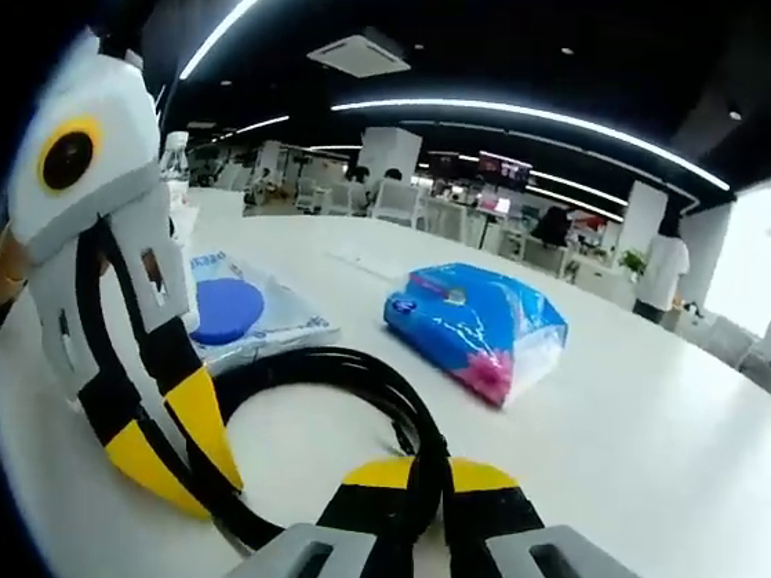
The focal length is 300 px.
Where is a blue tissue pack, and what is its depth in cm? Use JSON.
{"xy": [476, 323], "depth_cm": 21.7}
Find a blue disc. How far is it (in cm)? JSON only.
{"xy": [231, 304], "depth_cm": 19.9}
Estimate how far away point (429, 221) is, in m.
3.035
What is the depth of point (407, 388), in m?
0.154
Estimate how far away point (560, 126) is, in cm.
315.2
